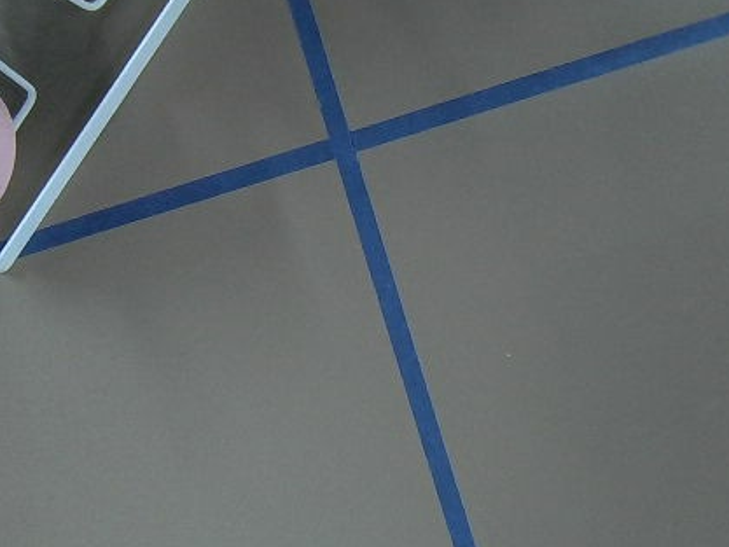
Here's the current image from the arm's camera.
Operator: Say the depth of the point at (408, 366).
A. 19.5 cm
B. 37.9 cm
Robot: B.
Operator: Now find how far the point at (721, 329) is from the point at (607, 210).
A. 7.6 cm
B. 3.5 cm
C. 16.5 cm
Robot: A.
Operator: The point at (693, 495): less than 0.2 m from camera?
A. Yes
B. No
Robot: B.
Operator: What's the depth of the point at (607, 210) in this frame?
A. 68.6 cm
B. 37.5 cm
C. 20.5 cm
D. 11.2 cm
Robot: B.
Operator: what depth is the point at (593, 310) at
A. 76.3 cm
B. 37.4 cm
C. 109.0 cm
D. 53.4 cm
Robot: B.
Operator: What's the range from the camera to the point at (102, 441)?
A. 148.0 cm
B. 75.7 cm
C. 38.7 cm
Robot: C.
